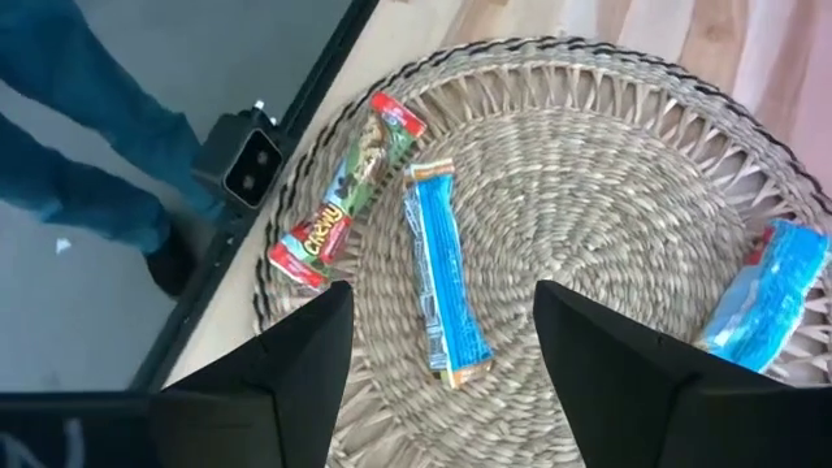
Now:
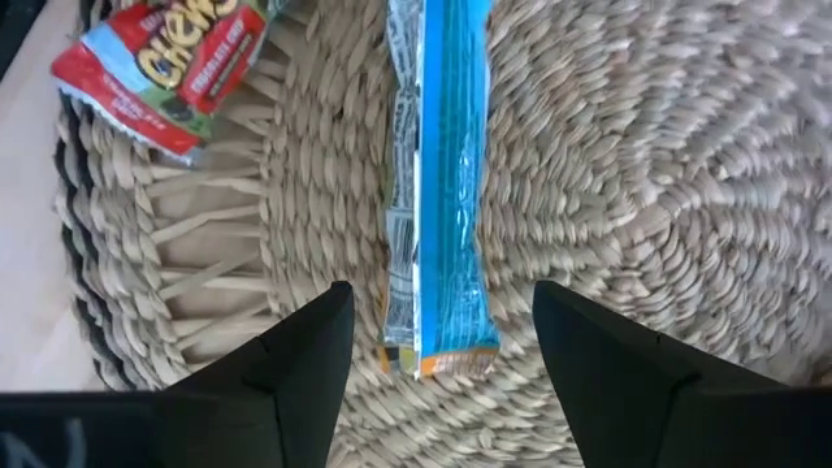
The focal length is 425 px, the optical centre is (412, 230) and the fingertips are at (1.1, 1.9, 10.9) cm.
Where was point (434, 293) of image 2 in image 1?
[451, 329]
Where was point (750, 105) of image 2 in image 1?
[593, 213]
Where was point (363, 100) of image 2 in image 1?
[399, 248]
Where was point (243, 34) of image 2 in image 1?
[344, 226]
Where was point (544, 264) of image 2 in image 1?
[510, 312]
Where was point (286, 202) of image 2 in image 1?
[368, 304]
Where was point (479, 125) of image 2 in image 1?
[456, 247]
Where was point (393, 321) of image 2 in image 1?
[432, 352]
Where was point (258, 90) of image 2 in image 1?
[348, 252]
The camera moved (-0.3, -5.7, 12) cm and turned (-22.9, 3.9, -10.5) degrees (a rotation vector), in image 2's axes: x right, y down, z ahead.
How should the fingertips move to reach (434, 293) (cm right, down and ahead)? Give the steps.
Match in image 1: (451, 329)
Lens distortion: small
Corrected for the turn = (451, 329) rotated by (22.9, -3.9, 10.5) degrees = (419, 160)
Disparity in y = 160 − 293 = -133 px
Pixels from centre = 160 − 230 = -70 px
Depth = (focal length × move down − pixels from centre × move ahead) / disparity = (425 × (-5.7) − (-70) × 12) / (-133) = (-2422.5 − (-840)) / (-133) = -1582.5 / (-133) = 11.9 cm
Right of the camera = (x − centre x) × depth / focal length = (434 − 412) × 11.9 / 425 = 0.6 cm
Down from the camera = (y − centre y) × depth / focal length = (293 − 230) × 11.9 / 425 = 1.8 cm
From the fingertips = (right, down, depth) − fingertips = (0.6, 1.8, 11.9) − (1.1, 1.9, 10.9) = (-0.5, -0.1, 1.0) cm
Between the fingers? maybe
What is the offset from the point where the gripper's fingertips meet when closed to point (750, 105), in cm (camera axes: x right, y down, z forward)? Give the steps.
Match in image 1: (593, 213)
Lens distortion: small
Corrected for the turn = (593, 213) rotated by (22.9, -3.9, 10.5) degrees = (590, 69)
Disparity in x = 590 − 750 = -160 px
Pixels from centre = 590 − 412 = 178 px
Depth = (focal length × move right − pixels from centre × move ahead) / disparity = (425 × (-0.3) − 178 × 12) / (-160) = (-127.5 − 2136) / (-160) = -2263.5 / (-160) = 14.1 cm
Right of the camera ≈ 11.4 cm
Down from the camera ≈ -4.2 cm
From the fingertips = (right, down, depth) − fingertips = (11.4, -4.2, 14.1) − (1.1, 1.9, 10.9) = (10.3, -6.1, 3.2) cm
Between the fingers? no
